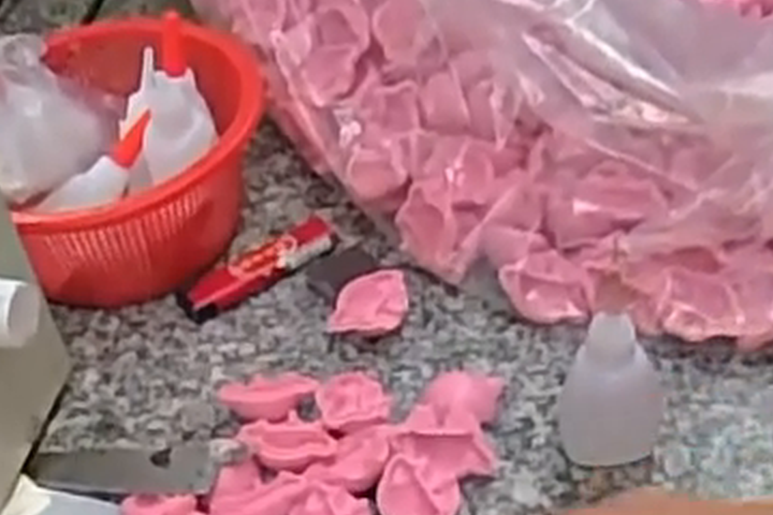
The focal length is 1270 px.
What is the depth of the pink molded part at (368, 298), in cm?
53.8
